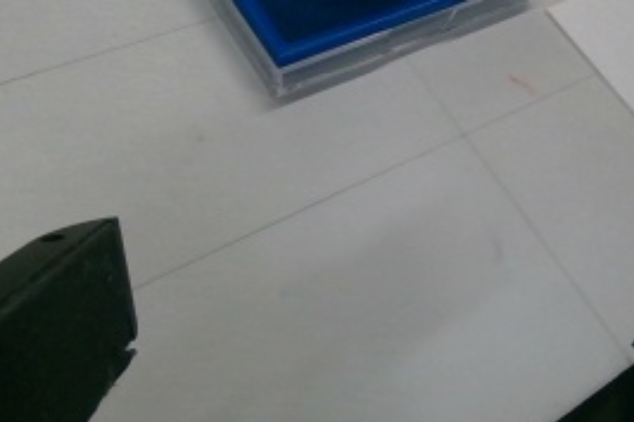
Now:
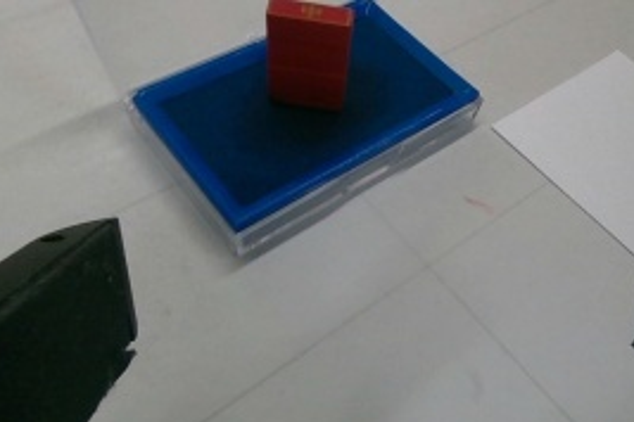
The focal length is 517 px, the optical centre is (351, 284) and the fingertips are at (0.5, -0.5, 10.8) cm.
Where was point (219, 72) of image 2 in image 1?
out of view
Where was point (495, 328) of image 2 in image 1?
[523, 202]
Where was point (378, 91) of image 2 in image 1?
out of view
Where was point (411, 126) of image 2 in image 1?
out of view
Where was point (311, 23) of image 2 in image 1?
out of view
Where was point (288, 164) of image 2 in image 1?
[337, 9]
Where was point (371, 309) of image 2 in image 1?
[403, 167]
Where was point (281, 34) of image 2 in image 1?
out of view
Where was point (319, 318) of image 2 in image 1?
[351, 168]
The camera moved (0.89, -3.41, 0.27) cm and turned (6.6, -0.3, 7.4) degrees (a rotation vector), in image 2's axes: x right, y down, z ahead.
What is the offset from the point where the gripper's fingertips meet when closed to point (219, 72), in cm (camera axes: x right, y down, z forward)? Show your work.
Same point in image 1: out of view, so can't triangulate
Depth ≈ 23.0 cm
Right of the camera = (x - centre x) × depth / focal length = (219 - 351) × 23.0 / 517 = -5.9 cm
Down from the camera = (y - centre y) × depth / focal length = (72 - 284) × 23.0 / 517 = -9.4 cm
From the fingertips = (right, down, depth) - fingertips = (-5.9, -9.4, 23.0) - (0.5, -0.5, 10.8) = (-6.4, -8.9, 12.2) cm
If I closed now, would that point be between the fingertips? no
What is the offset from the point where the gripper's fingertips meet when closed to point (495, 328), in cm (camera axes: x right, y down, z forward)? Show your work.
Same point in image 1: (523, 202)
Lens distortion: small
Corrected for the turn = (523, 202) rotated by (-6.6, 0.3, -7.4) degrees = (516, 241)
Parallax in y = 241 - 328 = -87 px
Pixels from centre = 241 - 284 = -43 px
Depth = (focal length × move down - pixels from centre × move ahead) / parallax = (517 × (-3.41) - (-43) × 0.27) / (-87) = (-1762.97 - (-11.61)) / (-87) = -1751.36 / (-87) = 20.1 cm
Right of the camera = (x - centre x) × depth / focal length = (495 - 351) × 20.1 / 517 = 5.6 cm
Down from the camera = (y - centre y) × depth / focal length = (328 - 284) × 20.1 / 517 = 1.7 cm
From the fingertips = (right, down, depth) - fingertips = (5.6, 1.7, 20.1) - (0.5, -0.5, 10.8) = (5.1, 2.2, 9.3) cm
If I closed now, would that point be between the fingertips? no
